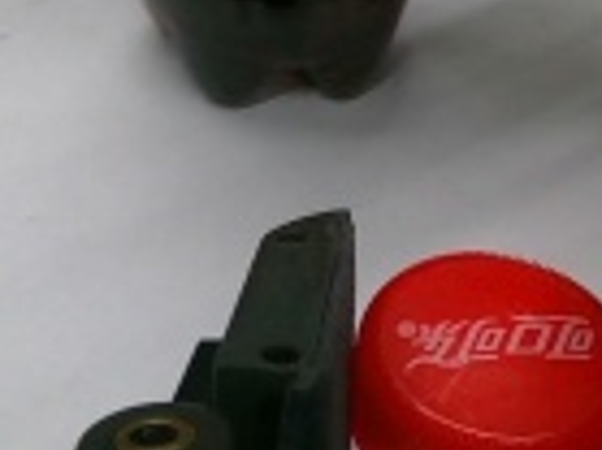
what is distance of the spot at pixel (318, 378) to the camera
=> Approximately 79 mm.
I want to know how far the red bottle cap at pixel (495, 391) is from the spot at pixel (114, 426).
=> ~38 mm
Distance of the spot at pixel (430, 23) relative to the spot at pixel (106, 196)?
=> I'd say 96 mm.
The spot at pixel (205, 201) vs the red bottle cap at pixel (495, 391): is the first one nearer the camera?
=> no
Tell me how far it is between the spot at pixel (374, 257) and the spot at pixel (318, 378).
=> Best guess: 118 mm.
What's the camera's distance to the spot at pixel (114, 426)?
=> Roughly 75 mm from the viewpoint.
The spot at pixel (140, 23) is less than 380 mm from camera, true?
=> yes
